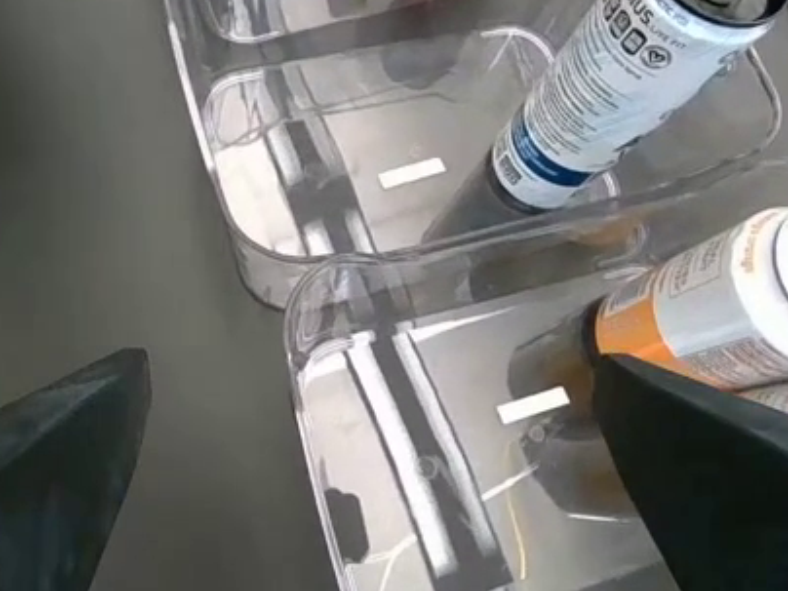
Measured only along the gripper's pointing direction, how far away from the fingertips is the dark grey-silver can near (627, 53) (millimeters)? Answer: 166 mm.
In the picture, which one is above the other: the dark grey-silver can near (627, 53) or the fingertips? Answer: The dark grey-silver can near (627, 53).
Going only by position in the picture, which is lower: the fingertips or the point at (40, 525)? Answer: The point at (40, 525).
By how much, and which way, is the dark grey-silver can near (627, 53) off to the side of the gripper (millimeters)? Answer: 111 mm right.
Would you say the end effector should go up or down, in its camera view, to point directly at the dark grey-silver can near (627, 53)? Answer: Up.
